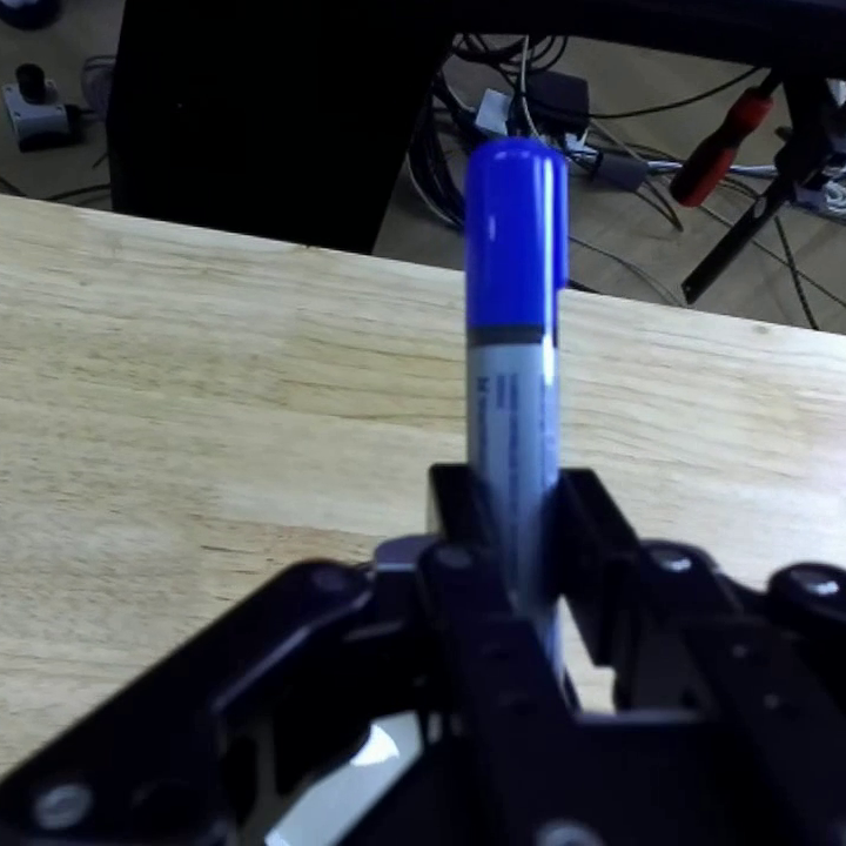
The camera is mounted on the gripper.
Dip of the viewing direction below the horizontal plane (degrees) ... 58
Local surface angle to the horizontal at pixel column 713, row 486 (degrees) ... 0
